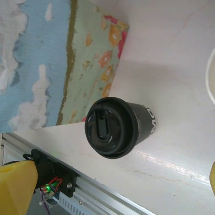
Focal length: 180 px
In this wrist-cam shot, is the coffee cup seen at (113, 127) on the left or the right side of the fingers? left
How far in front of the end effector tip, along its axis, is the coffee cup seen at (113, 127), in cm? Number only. 12.8
